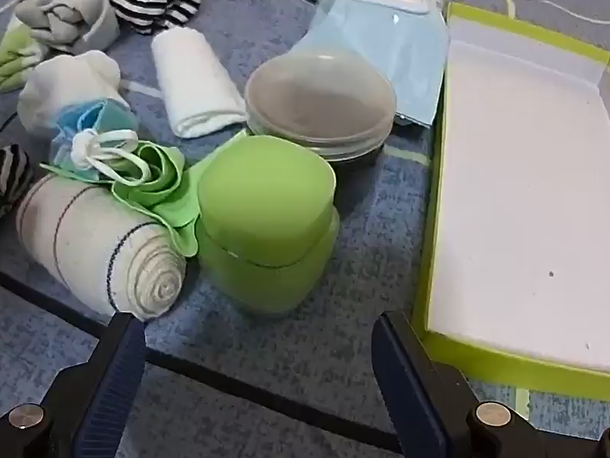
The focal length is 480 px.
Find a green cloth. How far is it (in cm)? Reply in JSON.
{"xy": [18, 51], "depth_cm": 30.4}
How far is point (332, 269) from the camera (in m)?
0.22
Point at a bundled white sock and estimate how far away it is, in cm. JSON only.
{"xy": [202, 100], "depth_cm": 27.1}
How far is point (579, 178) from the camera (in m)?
0.25
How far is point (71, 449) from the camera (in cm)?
6.9
